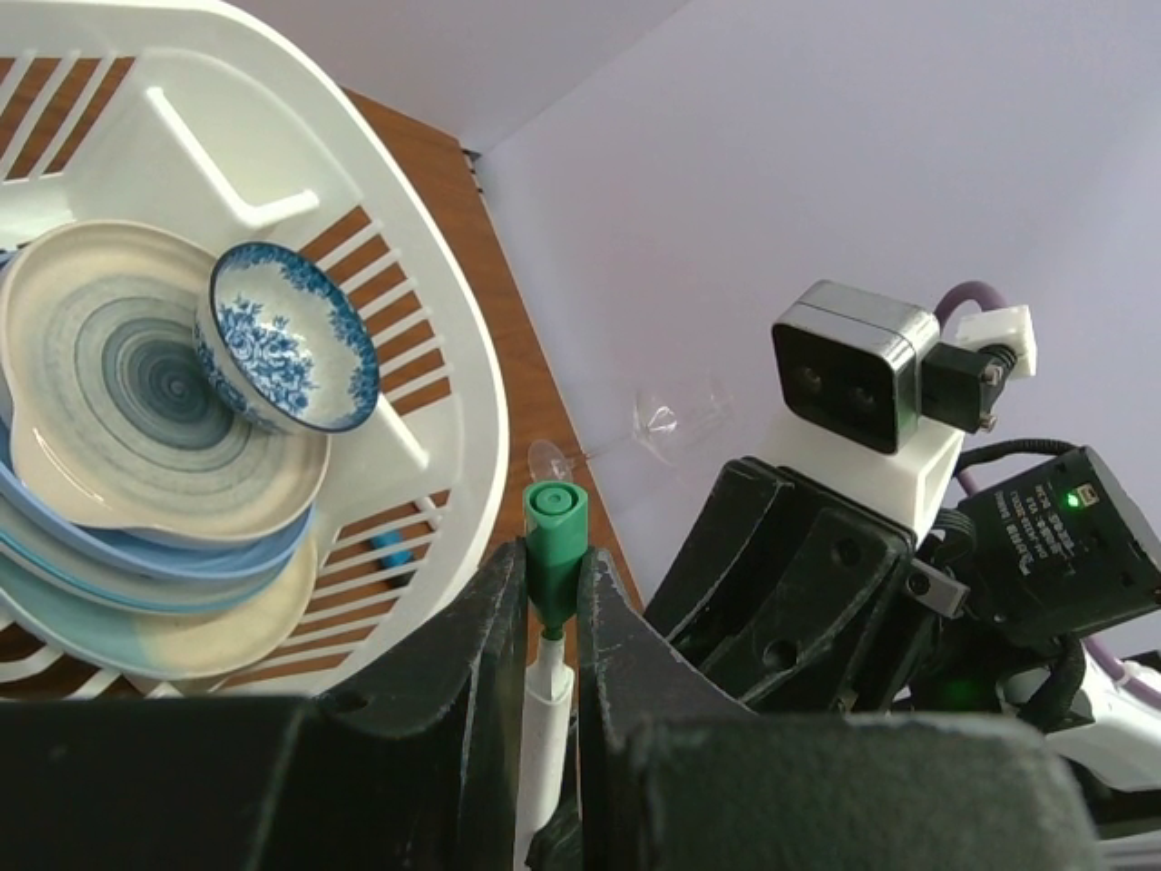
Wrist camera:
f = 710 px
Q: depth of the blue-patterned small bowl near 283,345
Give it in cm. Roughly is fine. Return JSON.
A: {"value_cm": 45}
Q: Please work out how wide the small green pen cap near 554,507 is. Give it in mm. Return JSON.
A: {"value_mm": 10}
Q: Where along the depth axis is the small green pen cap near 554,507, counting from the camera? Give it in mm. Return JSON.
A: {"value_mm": 132}
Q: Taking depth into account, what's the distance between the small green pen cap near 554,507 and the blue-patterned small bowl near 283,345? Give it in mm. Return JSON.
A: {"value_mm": 374}
